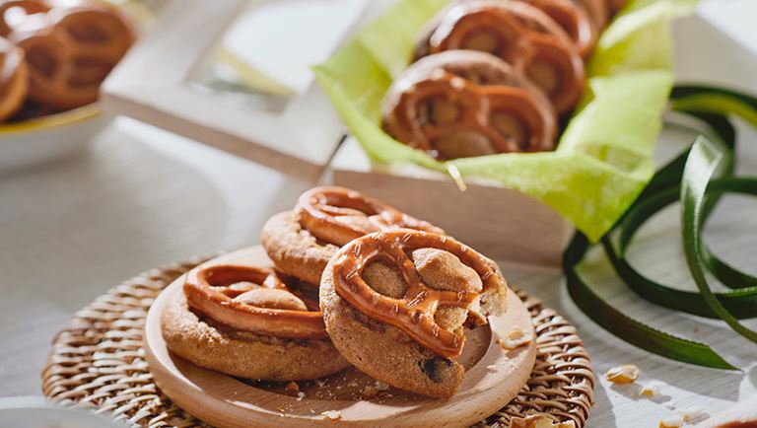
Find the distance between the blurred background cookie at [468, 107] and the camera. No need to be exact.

66 cm

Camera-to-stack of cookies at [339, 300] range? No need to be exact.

48 cm

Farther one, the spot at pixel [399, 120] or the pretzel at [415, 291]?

The spot at pixel [399, 120]

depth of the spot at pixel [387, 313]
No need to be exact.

48 cm

